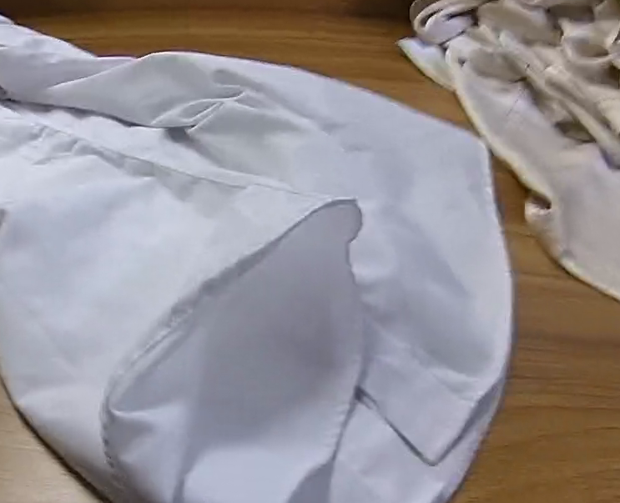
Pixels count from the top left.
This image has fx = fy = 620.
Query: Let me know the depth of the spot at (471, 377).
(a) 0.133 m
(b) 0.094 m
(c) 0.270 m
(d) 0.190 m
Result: c
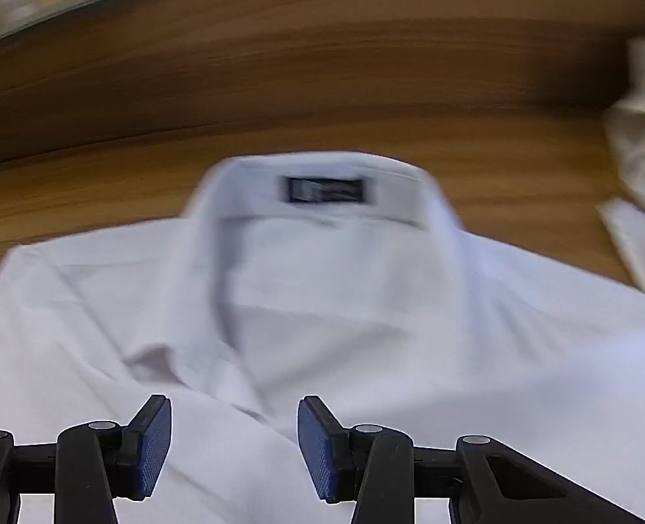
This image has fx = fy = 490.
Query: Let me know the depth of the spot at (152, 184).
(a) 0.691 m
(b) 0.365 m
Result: b
